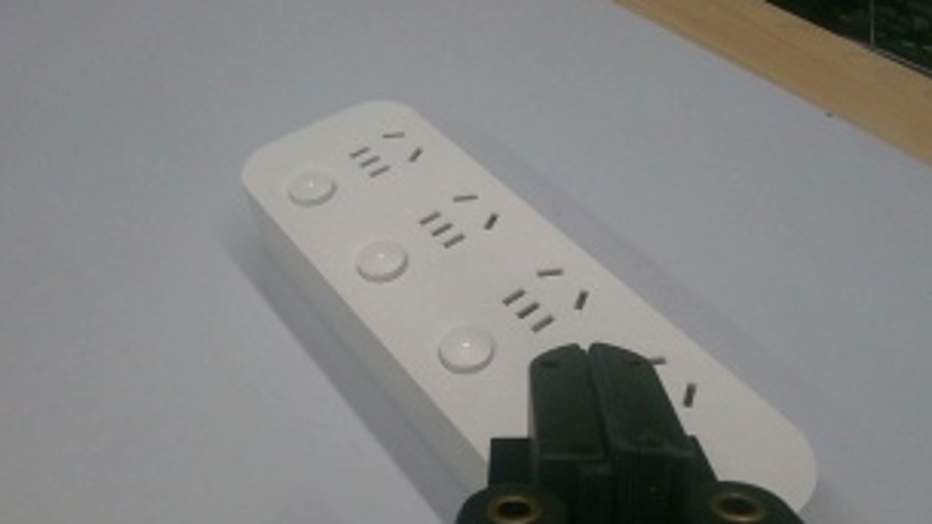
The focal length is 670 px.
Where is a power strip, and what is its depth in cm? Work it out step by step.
Pixel: (449, 283)
Opposite edges: (433, 443), (588, 257)
Apparent size = √((588 - 433)² + (443 - 257)²) = 242 px
Actual size ≈ 7.1 cm
Distance = focal length · actual size / apparent size = 670 · 7.1 / 242 = 19.7 cm
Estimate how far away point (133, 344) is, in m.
0.22
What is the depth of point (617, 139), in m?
0.28
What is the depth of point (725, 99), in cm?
30.1
